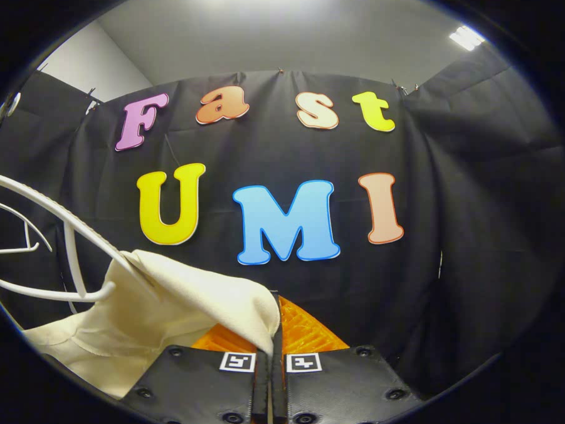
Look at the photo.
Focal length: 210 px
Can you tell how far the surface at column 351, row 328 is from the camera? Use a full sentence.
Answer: The camera is separated from the surface at column 351, row 328 by 64.3 centimetres.
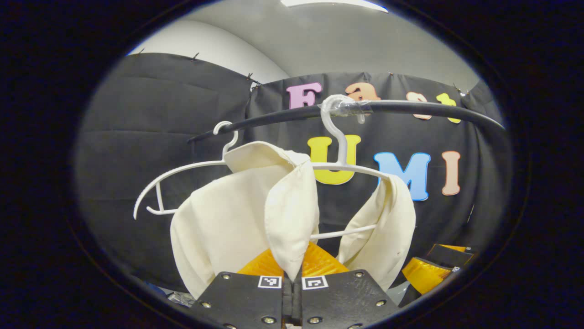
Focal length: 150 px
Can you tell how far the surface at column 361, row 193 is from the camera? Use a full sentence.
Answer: The camera is separated from the surface at column 361, row 193 by 72.0 centimetres.
